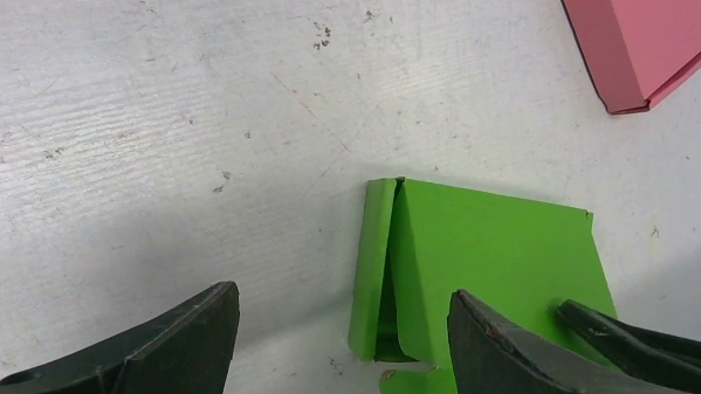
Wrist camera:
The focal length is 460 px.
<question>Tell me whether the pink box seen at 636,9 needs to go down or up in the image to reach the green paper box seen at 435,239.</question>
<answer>down</answer>
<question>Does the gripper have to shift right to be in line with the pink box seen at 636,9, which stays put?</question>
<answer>yes</answer>
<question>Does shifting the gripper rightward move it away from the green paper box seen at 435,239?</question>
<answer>no</answer>
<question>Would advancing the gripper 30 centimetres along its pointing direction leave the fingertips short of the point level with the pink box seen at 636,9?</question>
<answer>no</answer>
